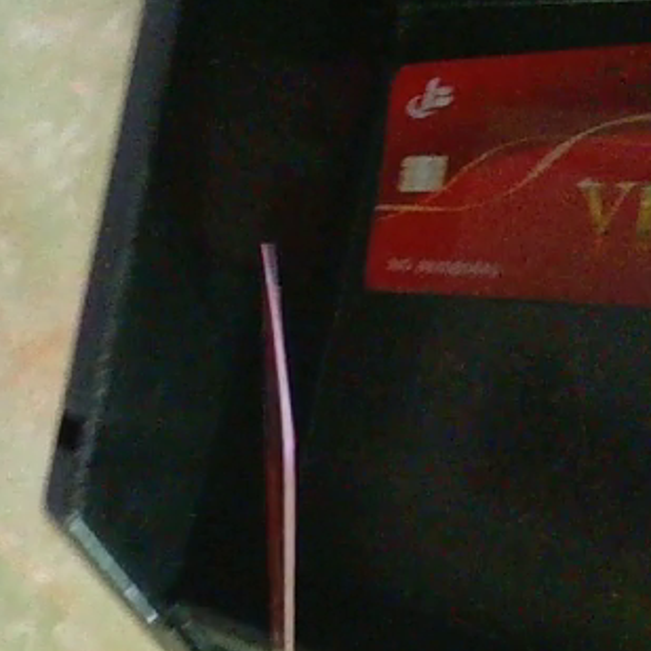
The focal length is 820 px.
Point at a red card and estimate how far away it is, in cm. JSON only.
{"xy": [595, 175], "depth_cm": 17.4}
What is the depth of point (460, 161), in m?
0.191
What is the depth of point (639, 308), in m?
0.170
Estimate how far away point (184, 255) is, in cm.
16.1
